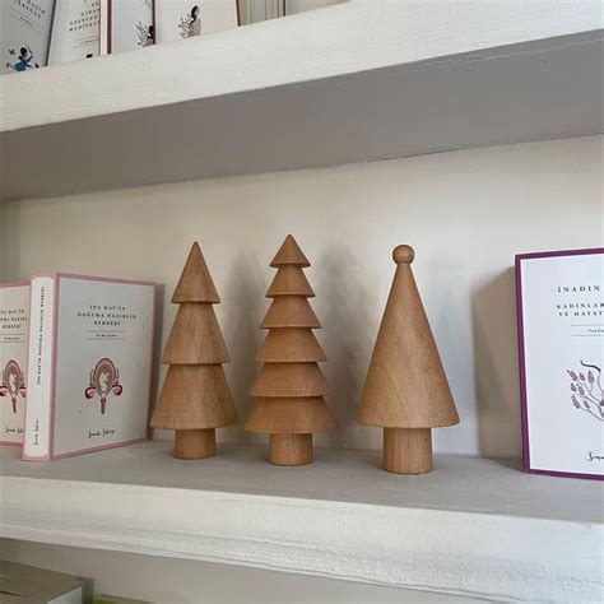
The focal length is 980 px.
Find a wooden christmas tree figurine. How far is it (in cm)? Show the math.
Position in the image: (289, 365)
Opposite edges: (289, 235), (289, 464)
Span in pixels = 464 − 235 = 229 px
Physical span ≈ 24.9 cm
Depth = focal length × physical span / span in pixels = 980 × 24.9 / 229 = 106.6 cm
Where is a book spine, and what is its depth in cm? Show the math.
Position in the image: (40, 370)
Opposite edges: (37, 459), (45, 275)
Span in pixels = √((45 − 37)² + (459 − 275)²) = 184 px
Physical span ≈ 21.0 cm
Depth = focal length × physical span / span in pixels = 980 × 21.0 / 184 = 111.8 cm
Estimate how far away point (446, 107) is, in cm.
101.6
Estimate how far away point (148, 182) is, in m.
1.31
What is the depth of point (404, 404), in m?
0.99
